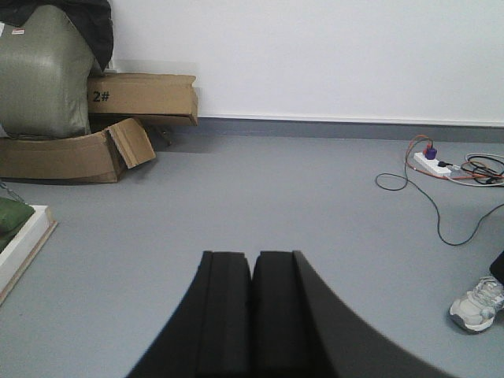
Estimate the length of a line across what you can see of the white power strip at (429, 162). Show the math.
Physical size ≈ 20.9 cm
Opposite edges: (416, 152), (446, 176)
Size in the image = √((446 - 416)² + (176 - 152)²) = 38 px
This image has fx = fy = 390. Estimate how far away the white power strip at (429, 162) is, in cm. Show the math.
Depth = focal length · physical size / size in the image = 390 · 20.9 / 38 = 214.5 cm
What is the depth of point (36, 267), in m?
1.377
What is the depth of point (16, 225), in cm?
137.5
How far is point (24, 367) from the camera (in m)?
1.063
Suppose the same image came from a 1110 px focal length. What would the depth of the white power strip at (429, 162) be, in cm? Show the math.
Depth = focal length · physical size / size in the image = 1110 · 20.9 / 38 = 610.5 cm
